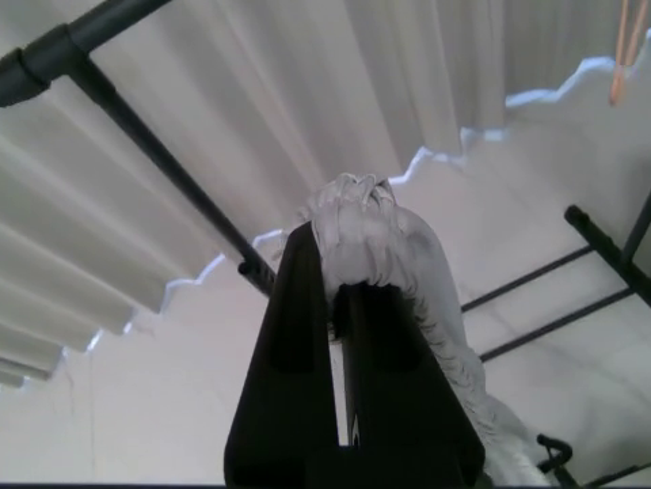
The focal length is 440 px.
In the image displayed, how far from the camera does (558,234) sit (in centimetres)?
128.8

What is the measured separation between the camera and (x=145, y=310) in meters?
1.622

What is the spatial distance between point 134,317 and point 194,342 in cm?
31.0

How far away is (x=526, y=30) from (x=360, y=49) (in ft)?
1.677

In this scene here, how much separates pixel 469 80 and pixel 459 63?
0.304ft

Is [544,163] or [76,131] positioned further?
[544,163]

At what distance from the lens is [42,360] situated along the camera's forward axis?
1582mm

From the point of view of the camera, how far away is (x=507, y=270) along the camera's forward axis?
4.212 ft

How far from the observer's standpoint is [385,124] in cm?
133.9

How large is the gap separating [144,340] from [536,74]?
1.594m

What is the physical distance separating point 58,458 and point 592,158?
1979mm

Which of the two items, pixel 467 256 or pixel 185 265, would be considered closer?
pixel 467 256

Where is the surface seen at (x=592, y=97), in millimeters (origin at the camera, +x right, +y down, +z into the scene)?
(846, -470, 1466)

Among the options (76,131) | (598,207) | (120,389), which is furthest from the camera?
(120,389)

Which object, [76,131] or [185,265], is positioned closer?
[76,131]

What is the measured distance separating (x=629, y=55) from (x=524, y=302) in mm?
876

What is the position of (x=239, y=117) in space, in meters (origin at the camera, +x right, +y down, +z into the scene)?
(-0.232, -0.343, 1.172)

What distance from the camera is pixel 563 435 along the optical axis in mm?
1059

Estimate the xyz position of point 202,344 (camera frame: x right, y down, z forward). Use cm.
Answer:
(-42.1, 34.2, 148.0)

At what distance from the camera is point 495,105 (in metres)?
1.401

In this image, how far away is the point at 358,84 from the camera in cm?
121.4

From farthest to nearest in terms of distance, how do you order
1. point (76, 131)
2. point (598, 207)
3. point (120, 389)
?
point (120, 389)
point (598, 207)
point (76, 131)

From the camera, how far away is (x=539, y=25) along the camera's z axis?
127.7cm
